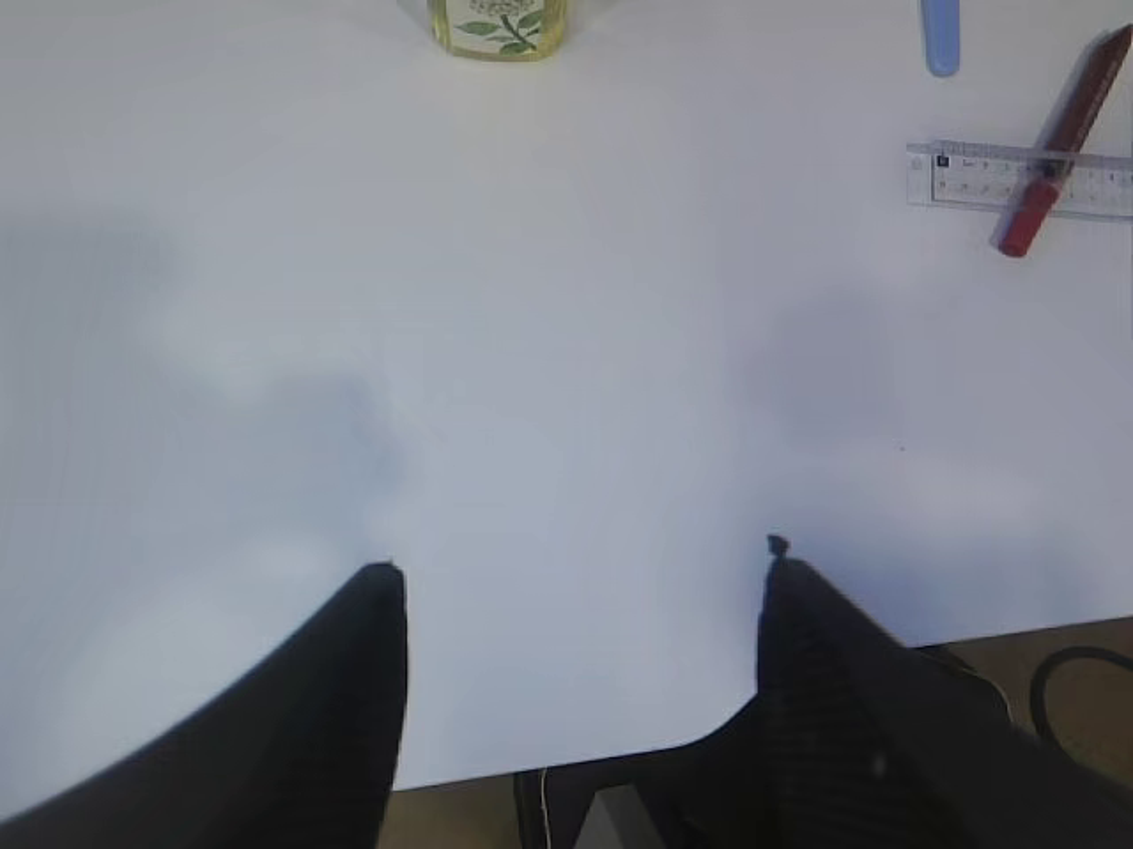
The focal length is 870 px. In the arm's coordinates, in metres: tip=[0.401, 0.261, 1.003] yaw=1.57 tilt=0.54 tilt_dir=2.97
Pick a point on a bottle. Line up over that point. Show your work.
Bottle: pixel (501, 30)
Going straight down, the gripper lands at: (515, 570)
Offset right in the picture ≈ -0.011 m
Offset up in the picture ≈ 0.225 m
Picture right, in the arm's axes = (cos(yaw), sin(yaw)) = (cos(1.57), sin(1.57)) = (0.001, 1.000)
Picture up, in the arm's axes = (-sin(yaw), cos(yaw)) = (-1.000, 0.001)
Move = offset right × picture right + offset up × picture up = -0.011 × (0.001, 1.000) + 0.225 × (-1.000, 0.001) = (-0.225, -0.011) m
New position = tip + move = (0.401, 0.261) + (-0.225, -0.011) = (0.176, 0.250) m
Distance to move = √((-0.225)² + (-0.011)²) = 0.225 m
Already lined up (within 0.02 m)? 0.225 ≥ 0.02, so no
